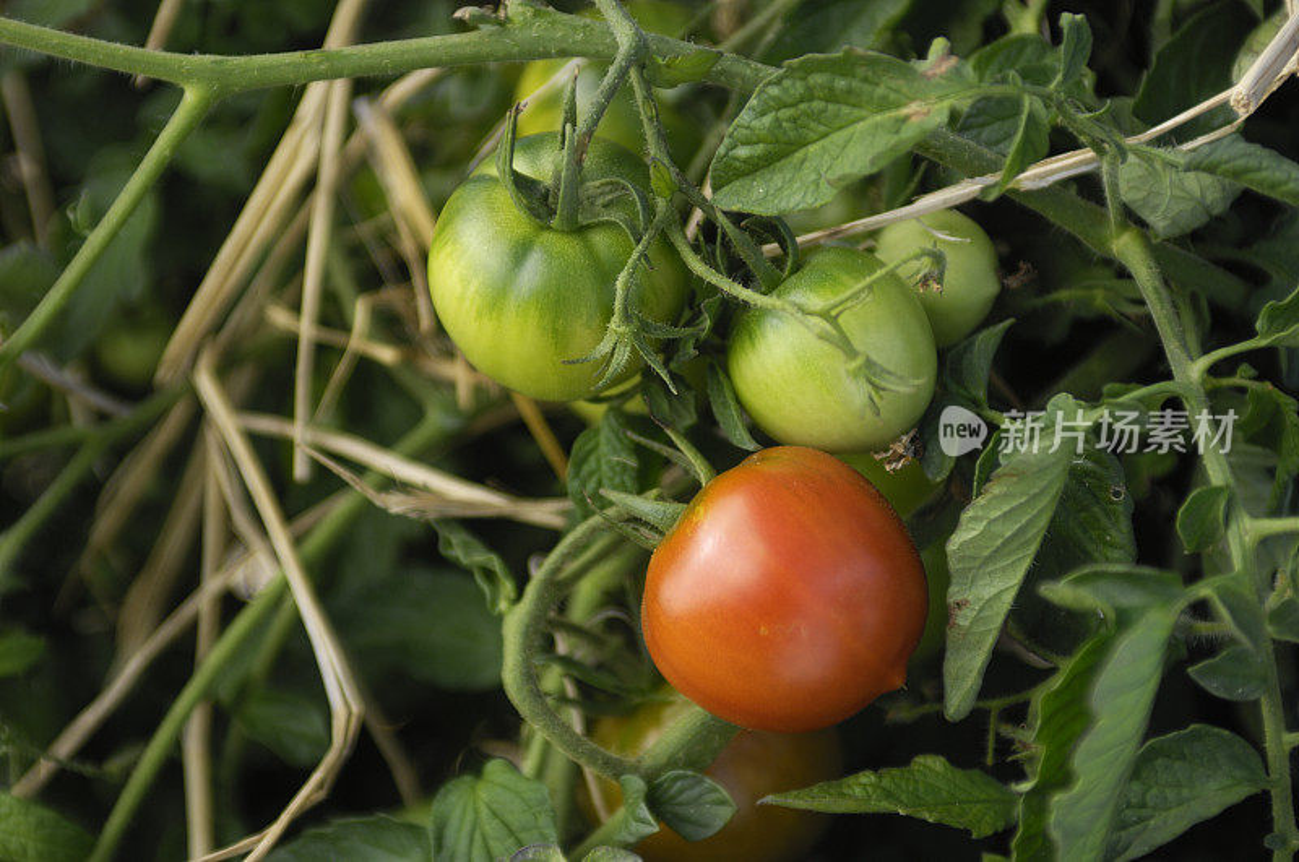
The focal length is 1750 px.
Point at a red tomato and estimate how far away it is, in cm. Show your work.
Location: (785, 593)
Opposite edges: (684, 693), (882, 499)
Span in the image = √((882 − 684)² + (693 − 499)²) = 277 px
Physical span ≈ 6.0 cm
Depth = focal length × physical span / span in the image = 1750 × 6.0 / 277 = 37.9 cm
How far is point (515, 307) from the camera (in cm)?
39.0
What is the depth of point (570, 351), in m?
0.396
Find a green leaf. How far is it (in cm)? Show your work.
Location: (996, 562)
Opposite edges: (947, 715), (1061, 396)
Span in the image = √((1061 − 947)² + (715 − 396)²) = 339 px
Physical span ≈ 6.9 cm
Depth = focal length × physical span / span in the image = 1750 × 6.9 / 339 = 35.6 cm
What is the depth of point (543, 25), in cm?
38.9
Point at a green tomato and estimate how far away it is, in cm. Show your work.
Location: (539, 278)
Opposite edges: (526, 138), (556, 398)
Span in the image = √((556 − 526)² + (398 − 138)²) = 262 px
Physical span ≈ 5.9 cm
Depth = focal length × physical span / span in the image = 1750 × 5.9 / 262 = 39.4 cm
